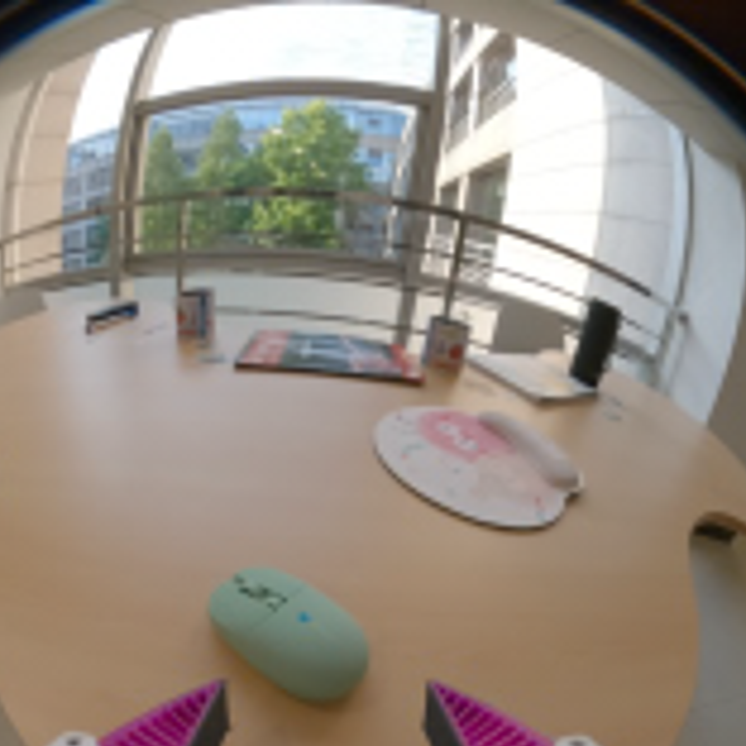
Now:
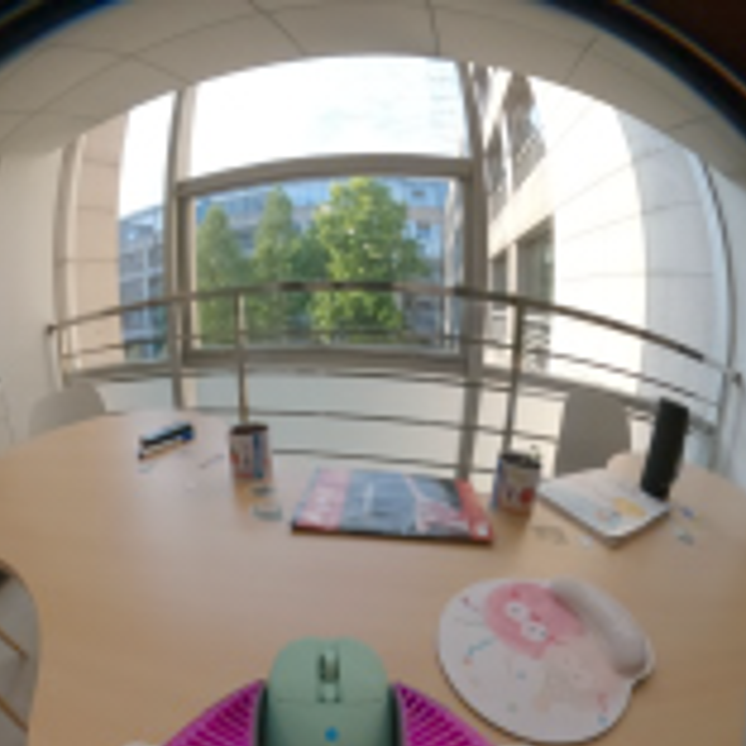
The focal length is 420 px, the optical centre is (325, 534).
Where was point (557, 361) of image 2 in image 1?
[497, 275]
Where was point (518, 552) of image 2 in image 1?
[449, 396]
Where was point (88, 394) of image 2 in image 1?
[30, 297]
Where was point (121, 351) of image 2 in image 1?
[60, 262]
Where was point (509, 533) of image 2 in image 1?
[440, 382]
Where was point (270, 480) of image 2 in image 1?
[212, 338]
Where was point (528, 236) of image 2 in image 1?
[483, 169]
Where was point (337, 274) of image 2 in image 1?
[280, 185]
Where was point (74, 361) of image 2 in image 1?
[13, 274]
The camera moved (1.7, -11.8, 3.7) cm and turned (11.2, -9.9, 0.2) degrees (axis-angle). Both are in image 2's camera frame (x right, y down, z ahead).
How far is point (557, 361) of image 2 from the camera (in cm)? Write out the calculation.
Match in image 1: (497, 275)
Lens distortion: too large to triangulate
Depth ≈ 166.0 cm
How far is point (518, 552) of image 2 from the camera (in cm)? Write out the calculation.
Match in image 1: (449, 396)
Lens distortion: too large to triangulate
Depth ≈ 52.8 cm
